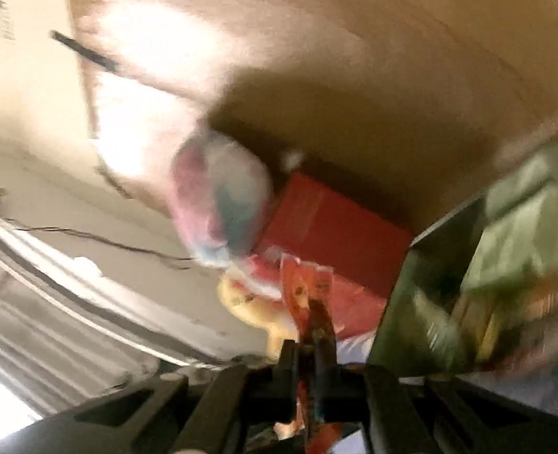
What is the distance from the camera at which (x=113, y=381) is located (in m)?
1.83

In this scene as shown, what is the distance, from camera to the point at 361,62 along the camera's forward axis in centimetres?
32.8

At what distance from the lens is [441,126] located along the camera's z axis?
1.147 feet

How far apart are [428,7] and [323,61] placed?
0.12m

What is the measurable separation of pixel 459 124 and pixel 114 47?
397mm

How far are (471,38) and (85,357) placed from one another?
214.6 cm

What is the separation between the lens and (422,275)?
27.5cm

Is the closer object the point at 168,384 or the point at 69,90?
the point at 168,384

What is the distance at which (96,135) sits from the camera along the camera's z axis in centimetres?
59.6

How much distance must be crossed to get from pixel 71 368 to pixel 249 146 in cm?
189.1

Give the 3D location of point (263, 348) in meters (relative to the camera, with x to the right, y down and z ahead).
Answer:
(-0.035, 0.266, 0.831)

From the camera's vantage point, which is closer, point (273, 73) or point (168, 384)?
point (168, 384)

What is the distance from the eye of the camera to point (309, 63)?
0.35 m

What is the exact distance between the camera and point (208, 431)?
6.3 cm

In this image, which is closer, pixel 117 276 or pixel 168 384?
pixel 168 384

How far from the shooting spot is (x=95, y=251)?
2.704 feet

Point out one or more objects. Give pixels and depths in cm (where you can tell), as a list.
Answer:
- red box [330,230]: 43.3 cm
- pink-blue bag [223,198]: 41.8 cm
- thin red snack packet [309,292]

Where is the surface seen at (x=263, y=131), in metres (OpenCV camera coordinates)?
(-0.019, -0.114, 0.458)
